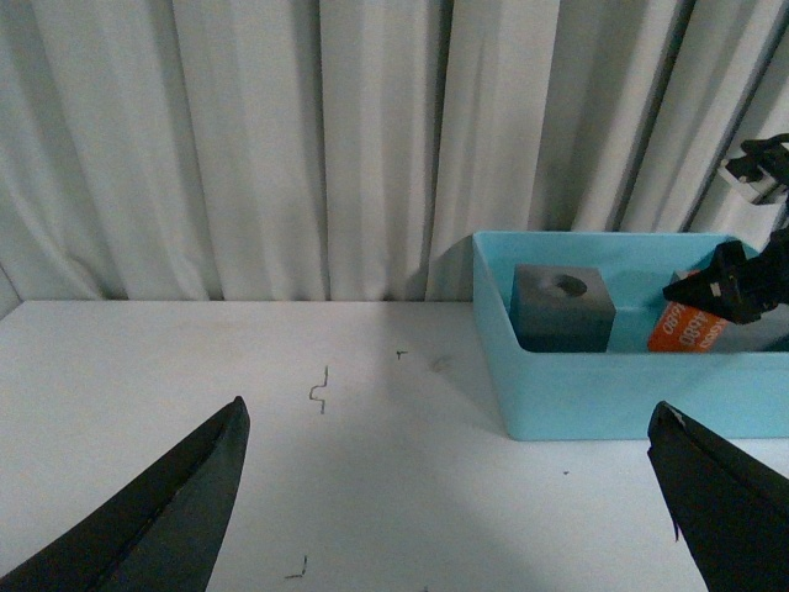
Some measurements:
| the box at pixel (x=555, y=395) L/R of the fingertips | right |
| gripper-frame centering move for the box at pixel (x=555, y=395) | 12.1 cm right, then 19.2 cm down |
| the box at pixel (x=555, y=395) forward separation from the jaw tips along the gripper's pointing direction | 22.8 cm |
